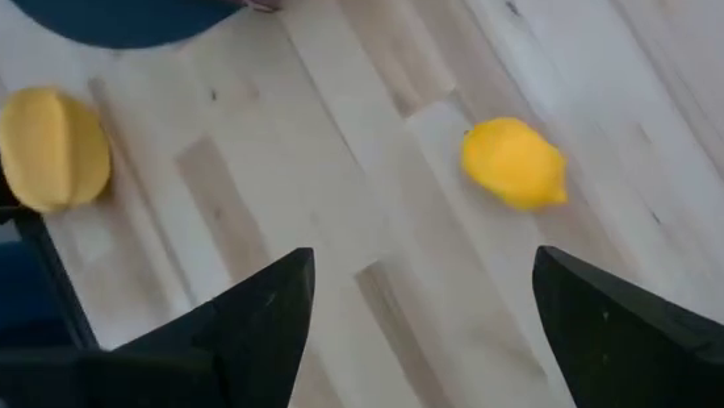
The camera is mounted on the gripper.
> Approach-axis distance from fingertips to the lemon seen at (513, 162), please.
14.2 centimeters
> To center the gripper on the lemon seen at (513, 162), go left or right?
right
